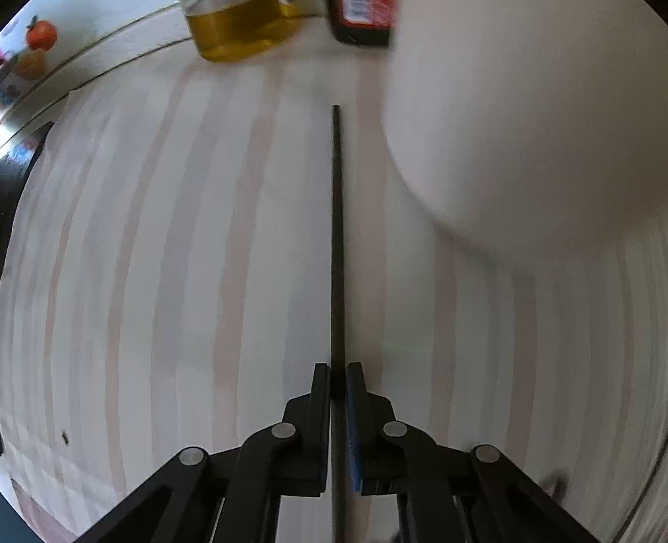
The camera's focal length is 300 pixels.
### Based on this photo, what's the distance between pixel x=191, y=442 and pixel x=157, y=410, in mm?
~24 millimetres

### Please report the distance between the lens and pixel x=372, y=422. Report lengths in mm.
~77 millimetres

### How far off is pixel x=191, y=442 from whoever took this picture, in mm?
~111 millimetres

